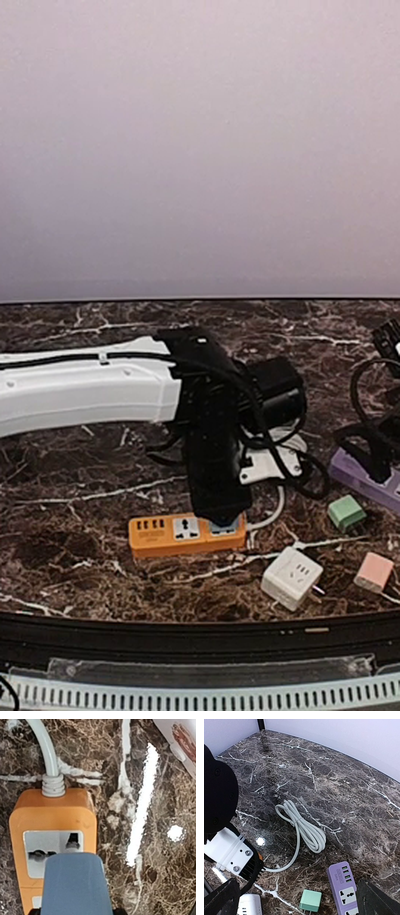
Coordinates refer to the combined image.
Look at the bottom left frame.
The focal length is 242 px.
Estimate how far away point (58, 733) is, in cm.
14.4
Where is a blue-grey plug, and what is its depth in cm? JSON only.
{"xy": [72, 900], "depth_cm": 8.2}
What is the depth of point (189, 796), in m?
0.158
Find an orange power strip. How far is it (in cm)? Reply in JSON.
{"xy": [52, 812], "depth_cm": 12.8}
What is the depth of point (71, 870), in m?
0.098
